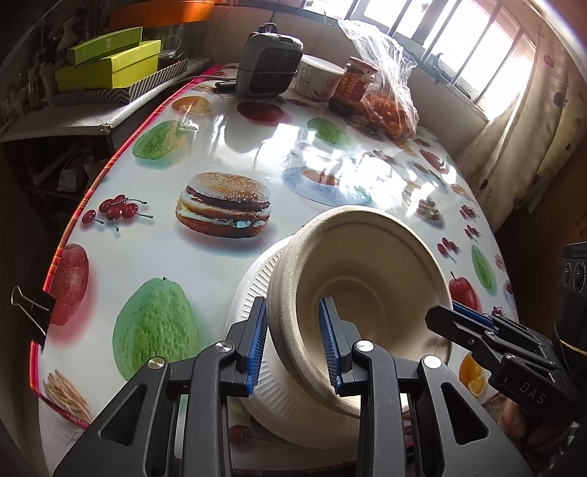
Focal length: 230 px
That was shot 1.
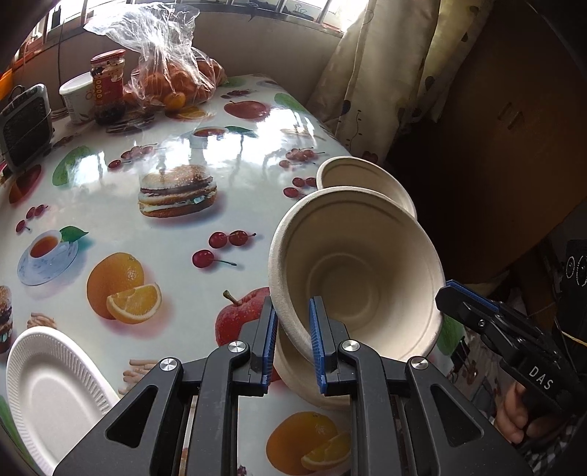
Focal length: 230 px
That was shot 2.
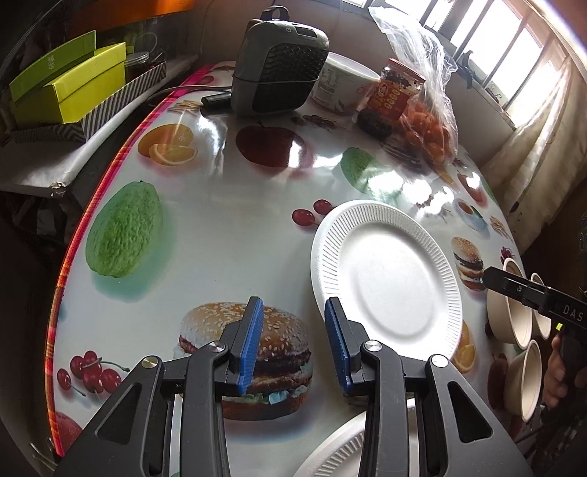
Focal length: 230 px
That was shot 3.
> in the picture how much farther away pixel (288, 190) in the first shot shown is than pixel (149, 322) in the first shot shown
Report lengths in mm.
108 millimetres.
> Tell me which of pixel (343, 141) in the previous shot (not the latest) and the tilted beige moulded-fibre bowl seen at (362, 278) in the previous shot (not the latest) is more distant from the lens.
Pixel (343, 141) in the previous shot (not the latest).
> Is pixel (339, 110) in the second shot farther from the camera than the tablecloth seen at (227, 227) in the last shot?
Yes.
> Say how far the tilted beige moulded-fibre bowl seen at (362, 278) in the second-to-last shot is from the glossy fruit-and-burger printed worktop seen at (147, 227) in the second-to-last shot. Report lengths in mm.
210 millimetres.
